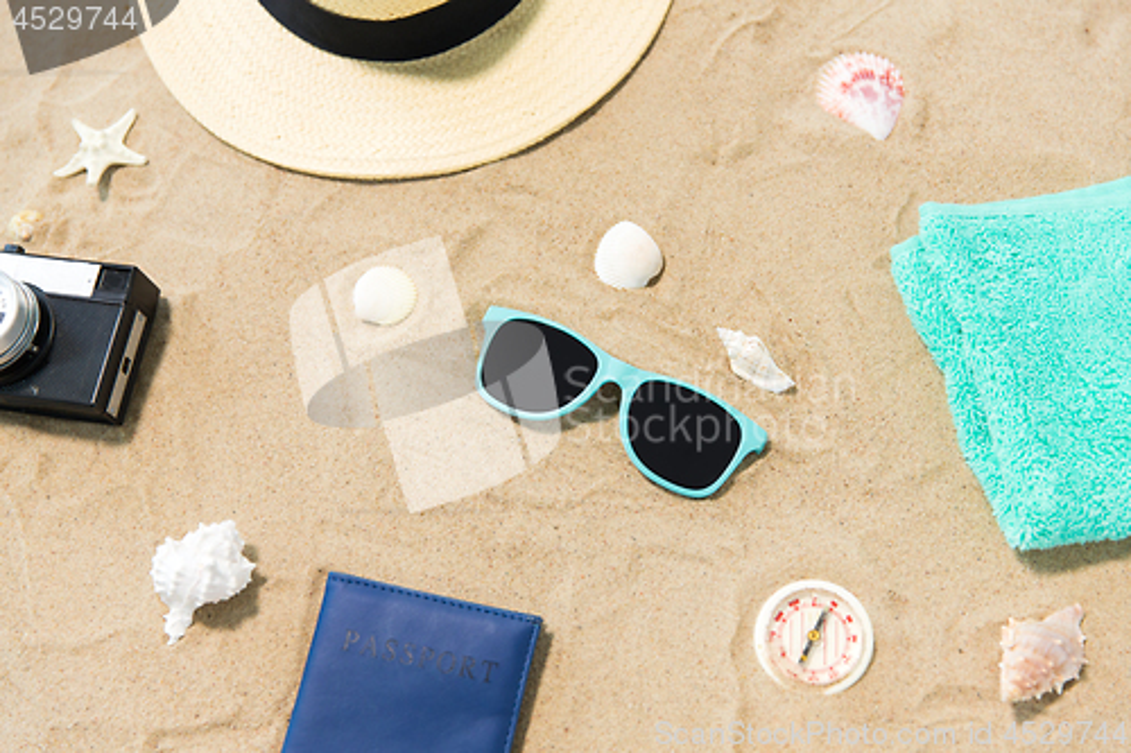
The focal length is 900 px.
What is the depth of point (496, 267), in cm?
44.2
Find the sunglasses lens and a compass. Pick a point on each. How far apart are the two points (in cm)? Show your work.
Sunglasses lens: at (537, 367), depth ≈ 42.3 cm
Compass: at (813, 636), depth ≈ 39.8 cm
Offset in the image plane ≈ 17.1 cm
Depth offset = 42.3 - 39.8 = 2.5 cm
Distance = √(offset in the image plane² + depth offset²) = √(17.1² + 2.5²) = 17.3 cm
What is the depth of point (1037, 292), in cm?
39.8
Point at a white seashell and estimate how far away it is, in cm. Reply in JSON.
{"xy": [200, 573], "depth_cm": 39.4}
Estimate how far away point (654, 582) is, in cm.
41.1
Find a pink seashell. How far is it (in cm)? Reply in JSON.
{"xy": [1041, 654], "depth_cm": 38.5}
